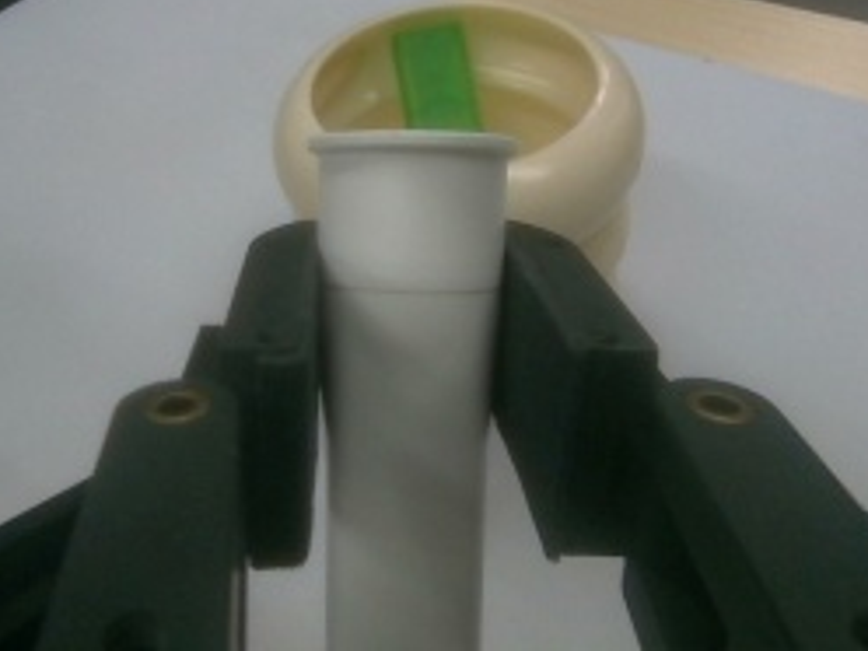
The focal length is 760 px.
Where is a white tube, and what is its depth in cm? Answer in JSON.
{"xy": [407, 183], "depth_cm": 7.4}
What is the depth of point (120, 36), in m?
0.448
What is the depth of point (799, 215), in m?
0.286
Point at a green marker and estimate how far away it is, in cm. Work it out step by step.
Position in the image: (428, 47)
Endpoints: (399, 89), (471, 75)
Size in the image = √((471 − 399)² + (89 − 75)²) = 73 px
Real size ≈ 2.2 cm
Depth = focal length × real size / size in the image = 760 × 2.2 / 73 = 22.9 cm
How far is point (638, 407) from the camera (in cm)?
6.9
